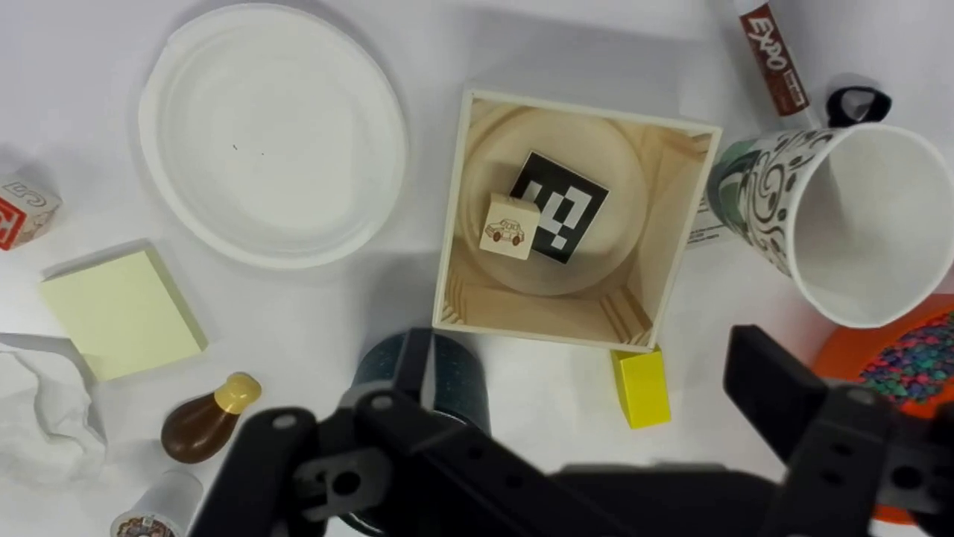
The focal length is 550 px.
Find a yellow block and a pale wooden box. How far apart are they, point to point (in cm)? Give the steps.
Yellow block: pixel (644, 388), depth ≈ 37.7 cm
Pale wooden box: pixel (548, 333), depth ≈ 32.6 cm
Difference in the image plane ≈ 8.5 cm
Depth difference = 37.7 - 32.6 = 5.1 cm
Distance = √(difference in the image plane² + depth difference²) = √(8.5² + 5.1²) = 9.9 cm
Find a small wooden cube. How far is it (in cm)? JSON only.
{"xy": [510, 228], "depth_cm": 31.5}
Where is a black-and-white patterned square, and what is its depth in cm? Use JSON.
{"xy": [573, 212], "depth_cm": 33.9}
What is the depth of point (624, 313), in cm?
34.1
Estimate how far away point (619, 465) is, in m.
0.436
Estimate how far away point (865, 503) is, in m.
0.079
